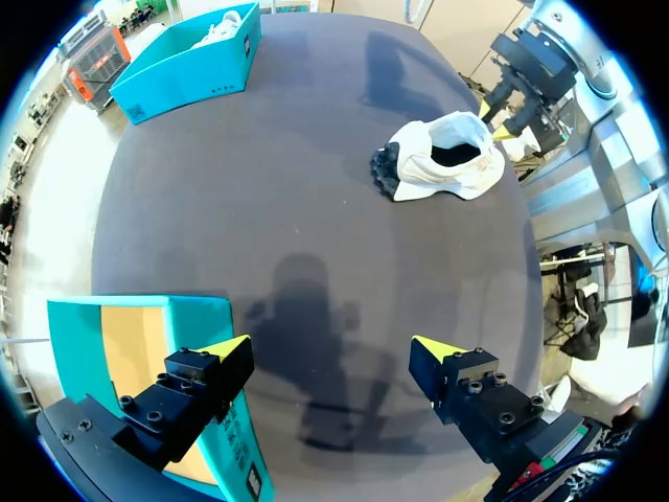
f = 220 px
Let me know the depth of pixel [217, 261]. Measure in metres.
~0.275 metres

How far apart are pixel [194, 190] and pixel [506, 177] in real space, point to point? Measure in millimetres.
~644 millimetres

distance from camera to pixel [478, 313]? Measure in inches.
~12.2 inches

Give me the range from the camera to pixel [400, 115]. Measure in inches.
~14.5 inches

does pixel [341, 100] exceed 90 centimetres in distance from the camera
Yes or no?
no

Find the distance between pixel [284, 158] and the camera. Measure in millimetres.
~315 millimetres

